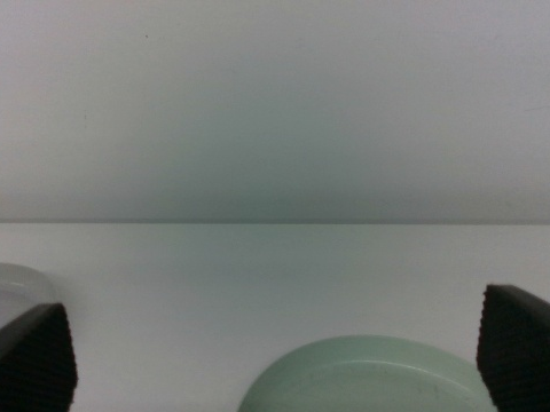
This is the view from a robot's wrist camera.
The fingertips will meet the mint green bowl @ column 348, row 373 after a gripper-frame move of 6.3 cm to the right, 18.3 cm down and 22.9 cm forward.
